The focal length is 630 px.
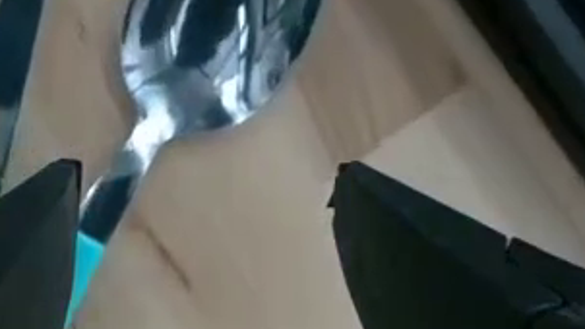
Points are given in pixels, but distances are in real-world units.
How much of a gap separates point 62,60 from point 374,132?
7.3cm

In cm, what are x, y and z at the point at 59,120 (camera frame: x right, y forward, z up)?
(-5.2, 13.4, 0.9)

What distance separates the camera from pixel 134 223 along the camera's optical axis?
0.452ft

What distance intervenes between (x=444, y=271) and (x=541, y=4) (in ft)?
0.280

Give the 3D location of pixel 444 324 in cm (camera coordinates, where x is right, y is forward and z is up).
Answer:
(1.7, 8.1, -1.8)

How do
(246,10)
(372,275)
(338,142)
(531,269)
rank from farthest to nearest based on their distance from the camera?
(338,142) → (246,10) → (372,275) → (531,269)

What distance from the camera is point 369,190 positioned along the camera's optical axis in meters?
0.096

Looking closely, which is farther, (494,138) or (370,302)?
(494,138)

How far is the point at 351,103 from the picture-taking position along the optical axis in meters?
0.151

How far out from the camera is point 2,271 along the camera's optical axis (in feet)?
0.217

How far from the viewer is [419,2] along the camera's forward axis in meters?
0.155

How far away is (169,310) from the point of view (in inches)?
5.50

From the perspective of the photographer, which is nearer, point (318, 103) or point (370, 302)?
point (370, 302)

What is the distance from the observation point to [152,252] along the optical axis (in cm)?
13.9

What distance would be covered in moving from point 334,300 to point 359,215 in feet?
0.179

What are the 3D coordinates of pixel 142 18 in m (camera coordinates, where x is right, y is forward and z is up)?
(-0.031, 0.128, 0.031)

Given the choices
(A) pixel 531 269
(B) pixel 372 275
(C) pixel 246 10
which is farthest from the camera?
(C) pixel 246 10

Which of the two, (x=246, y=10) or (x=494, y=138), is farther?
(x=494, y=138)

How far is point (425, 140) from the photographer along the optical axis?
15.5 centimetres

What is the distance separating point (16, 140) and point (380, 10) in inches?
3.52

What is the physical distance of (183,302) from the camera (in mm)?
140

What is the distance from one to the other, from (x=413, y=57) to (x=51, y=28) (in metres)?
0.084

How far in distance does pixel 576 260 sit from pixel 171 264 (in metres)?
0.093
